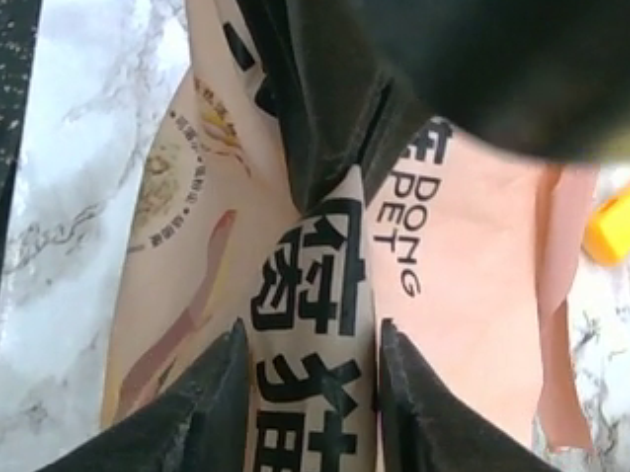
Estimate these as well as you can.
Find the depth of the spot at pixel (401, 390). about 10.5 cm
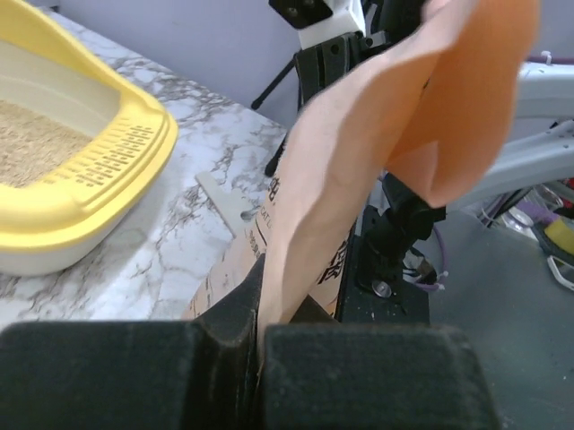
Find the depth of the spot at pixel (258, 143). about 64.9 cm
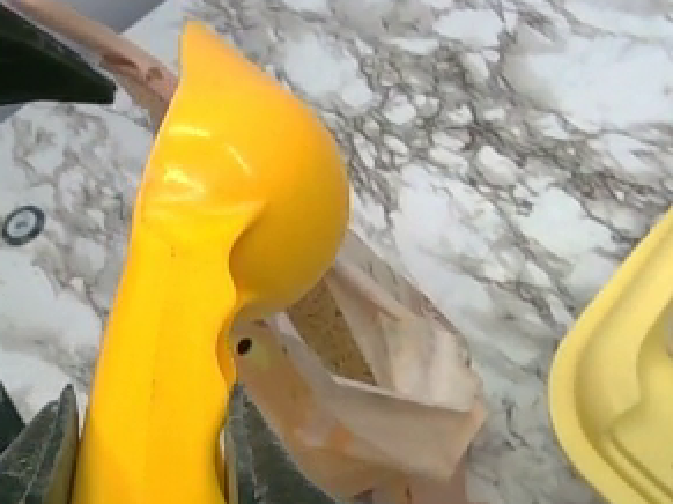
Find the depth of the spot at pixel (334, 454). about 44.8 cm
